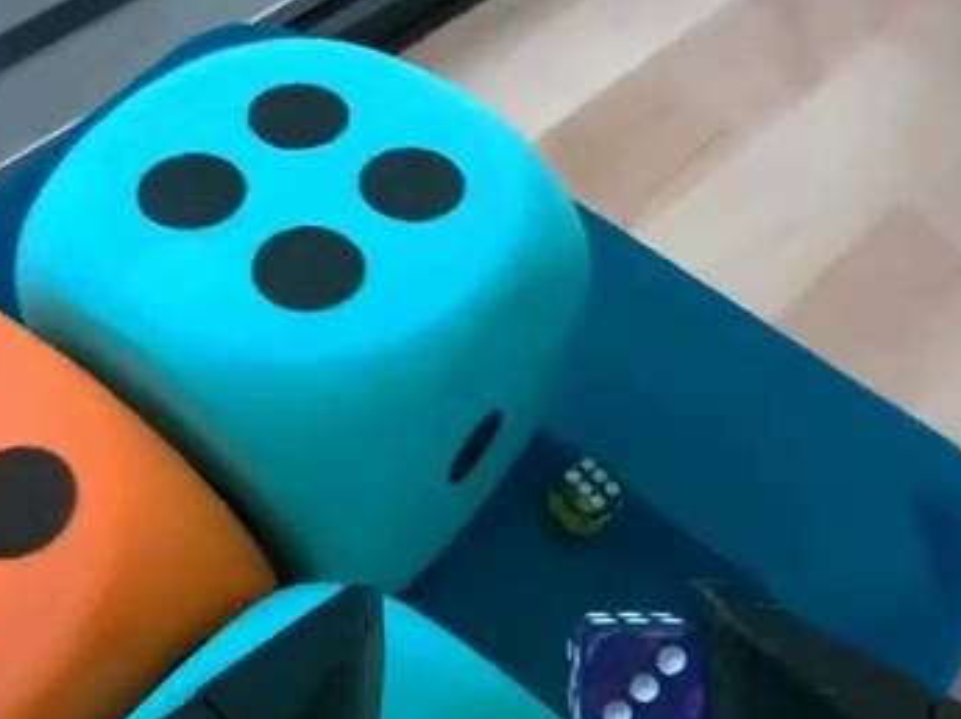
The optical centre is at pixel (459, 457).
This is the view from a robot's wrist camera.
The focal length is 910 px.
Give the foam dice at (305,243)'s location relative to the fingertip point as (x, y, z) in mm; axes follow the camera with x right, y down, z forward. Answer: [-34, -52, 31]
